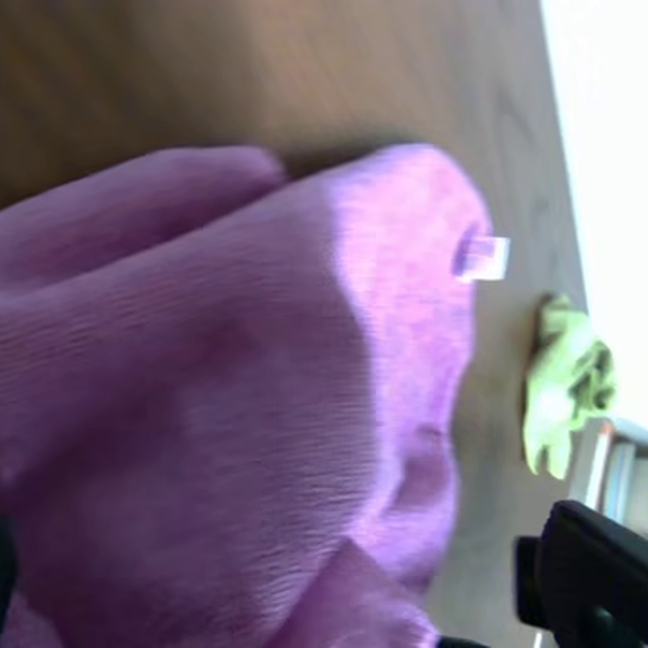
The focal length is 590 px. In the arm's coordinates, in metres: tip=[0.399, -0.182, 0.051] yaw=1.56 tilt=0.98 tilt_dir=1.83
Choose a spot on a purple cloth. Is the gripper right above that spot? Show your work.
Purple cloth: at (159, 362)
Where the gripper would land: (122, 475)
Offset right in the picture ≈ 0.010 m
Offset up in the picture ≈ 0.021 m
Picture right, in the arm's axes = (cos(yaw), sin(yaw)) = (cos(1.56), sin(1.56)) = (0.011, 1.000)
Picture up, in the arm's axes = (-sin(yaw), cos(yaw)) = (-1.000, 0.011)
Move = offset right × picture right + offset up × picture up = 0.010 × (0.011, 1.000) + 0.021 × (-1.000, 0.011) = (-0.021, 0.010) m
New position = tip + move = (0.399, -0.182) + (-0.021, 0.010) = (0.378, -0.172) m
Length of the move = √((-0.021)² + 0.010²) = 0.023 m
Lined up (within 0.02 m)? 0.023 ≥ 0.02, so no
